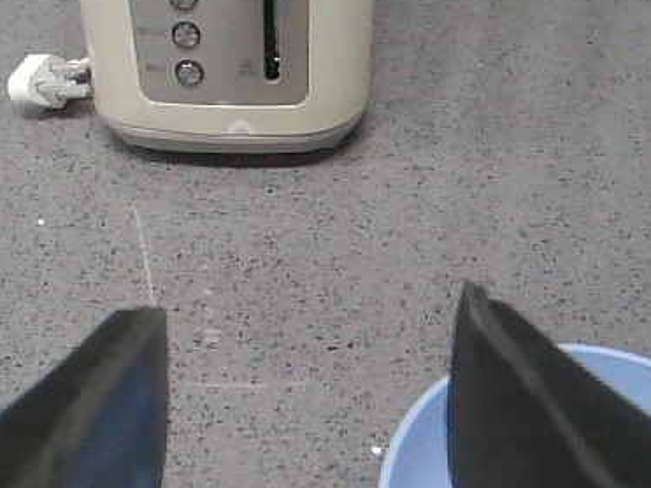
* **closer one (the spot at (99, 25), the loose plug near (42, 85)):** the spot at (99, 25)
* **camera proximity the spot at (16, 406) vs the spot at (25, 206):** the spot at (16, 406)
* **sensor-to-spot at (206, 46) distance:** 41 centimeters
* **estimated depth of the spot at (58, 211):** 44 centimeters
